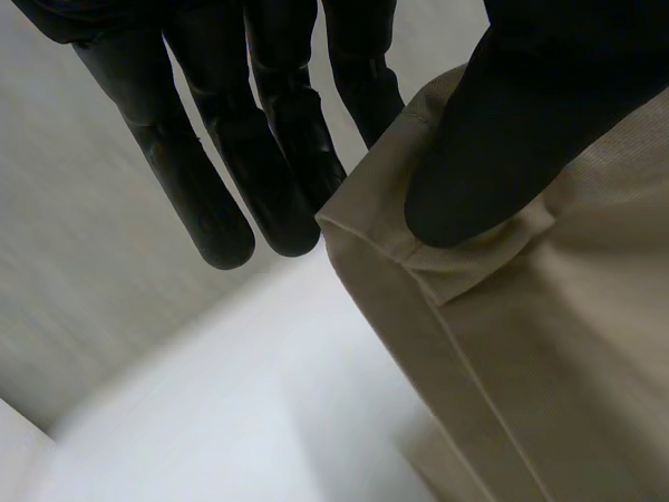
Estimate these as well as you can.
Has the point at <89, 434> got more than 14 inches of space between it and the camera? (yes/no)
yes
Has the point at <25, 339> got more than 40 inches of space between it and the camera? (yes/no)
no
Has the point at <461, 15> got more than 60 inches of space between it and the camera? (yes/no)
no
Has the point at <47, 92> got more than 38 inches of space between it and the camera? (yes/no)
no
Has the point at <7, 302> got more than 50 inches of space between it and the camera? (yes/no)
no
